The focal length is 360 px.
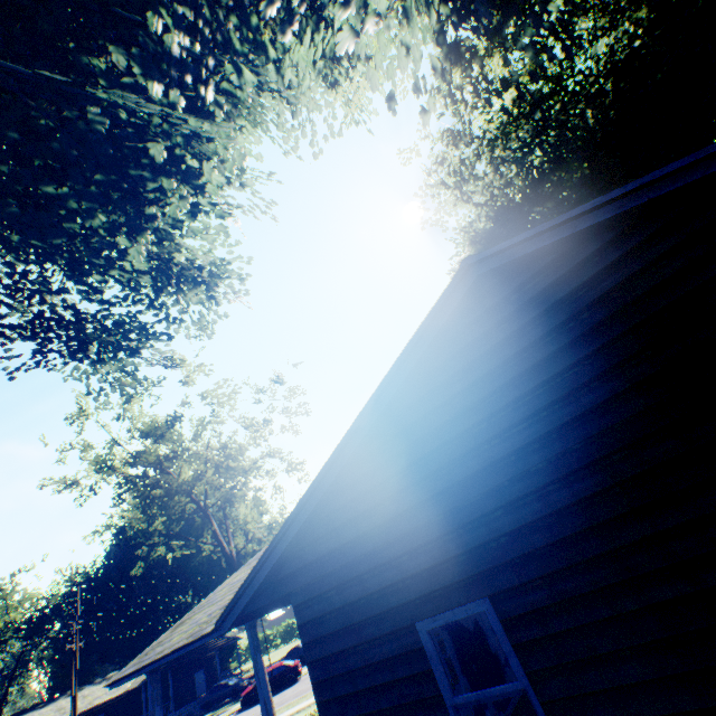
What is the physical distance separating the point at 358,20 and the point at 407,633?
9.27m

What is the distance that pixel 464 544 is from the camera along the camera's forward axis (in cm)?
419

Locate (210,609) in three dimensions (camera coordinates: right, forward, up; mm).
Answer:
(-3124, 7602, -5333)

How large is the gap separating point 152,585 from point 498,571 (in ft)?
225

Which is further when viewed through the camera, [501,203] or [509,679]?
[501,203]

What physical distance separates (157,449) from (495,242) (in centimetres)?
2152

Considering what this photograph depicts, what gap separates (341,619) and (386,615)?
0.79 metres

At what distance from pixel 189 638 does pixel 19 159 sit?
16374 millimetres

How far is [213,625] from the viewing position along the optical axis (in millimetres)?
5926

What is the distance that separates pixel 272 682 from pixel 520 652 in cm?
3435

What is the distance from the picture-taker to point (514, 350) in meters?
4.28

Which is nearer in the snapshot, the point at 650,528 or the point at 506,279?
the point at 650,528

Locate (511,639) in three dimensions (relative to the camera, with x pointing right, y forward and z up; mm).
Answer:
(1596, 3715, -2920)

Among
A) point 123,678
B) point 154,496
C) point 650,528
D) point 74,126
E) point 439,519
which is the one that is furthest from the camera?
point 154,496

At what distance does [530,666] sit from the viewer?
3570 mm

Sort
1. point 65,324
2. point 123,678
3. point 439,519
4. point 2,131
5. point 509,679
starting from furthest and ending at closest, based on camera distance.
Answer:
point 65,324, point 2,131, point 509,679, point 123,678, point 439,519

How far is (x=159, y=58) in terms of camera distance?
11.9 meters

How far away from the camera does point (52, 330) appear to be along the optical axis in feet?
54.2

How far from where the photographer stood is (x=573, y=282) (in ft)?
13.2

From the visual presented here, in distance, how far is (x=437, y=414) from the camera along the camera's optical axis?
4.72 m

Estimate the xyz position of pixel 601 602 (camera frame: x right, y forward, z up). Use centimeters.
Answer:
(227, 334, -228)

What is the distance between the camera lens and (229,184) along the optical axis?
1944 cm

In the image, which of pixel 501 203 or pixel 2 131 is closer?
pixel 2 131
